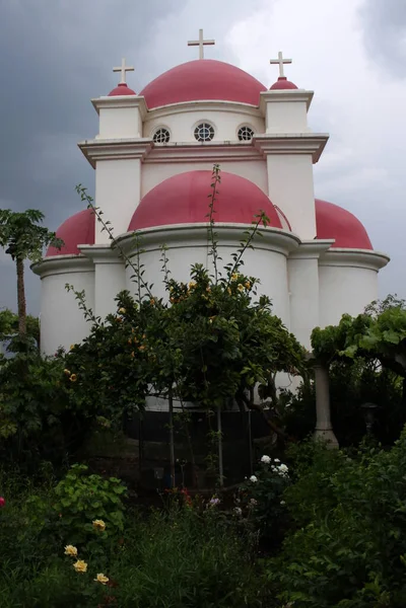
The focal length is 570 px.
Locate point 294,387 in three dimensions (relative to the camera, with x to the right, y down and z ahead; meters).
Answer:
(2.14, 1.95, 13.34)

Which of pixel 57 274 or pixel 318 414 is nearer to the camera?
pixel 318 414

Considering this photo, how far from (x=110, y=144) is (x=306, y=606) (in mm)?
13183

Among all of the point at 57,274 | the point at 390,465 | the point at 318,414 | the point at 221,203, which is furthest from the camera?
the point at 57,274

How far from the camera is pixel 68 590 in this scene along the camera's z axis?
3.43m

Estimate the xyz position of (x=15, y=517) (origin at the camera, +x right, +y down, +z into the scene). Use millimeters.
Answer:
(-1609, 1836, 4926)

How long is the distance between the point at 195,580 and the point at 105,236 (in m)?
11.3

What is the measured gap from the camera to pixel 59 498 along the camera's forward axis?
4980mm

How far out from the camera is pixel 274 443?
9773 mm

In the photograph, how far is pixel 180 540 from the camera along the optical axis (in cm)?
445

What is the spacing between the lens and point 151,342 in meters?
6.43

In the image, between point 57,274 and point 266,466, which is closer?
point 266,466

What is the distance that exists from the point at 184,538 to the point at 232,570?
25.3 inches

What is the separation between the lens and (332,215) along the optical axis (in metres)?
16.0

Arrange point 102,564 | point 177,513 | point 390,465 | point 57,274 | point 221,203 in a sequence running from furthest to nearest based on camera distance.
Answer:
point 57,274
point 221,203
point 177,513
point 102,564
point 390,465

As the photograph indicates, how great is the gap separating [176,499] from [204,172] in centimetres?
818

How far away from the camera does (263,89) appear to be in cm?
1694

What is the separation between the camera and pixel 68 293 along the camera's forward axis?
49.7ft

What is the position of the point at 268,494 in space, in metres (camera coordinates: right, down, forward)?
(0.62, 1.80, 5.41)

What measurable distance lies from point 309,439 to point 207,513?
3.61 meters

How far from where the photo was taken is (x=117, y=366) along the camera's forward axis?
22.9 ft

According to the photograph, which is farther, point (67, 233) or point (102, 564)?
point (67, 233)

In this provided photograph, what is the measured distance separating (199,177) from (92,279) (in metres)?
4.37
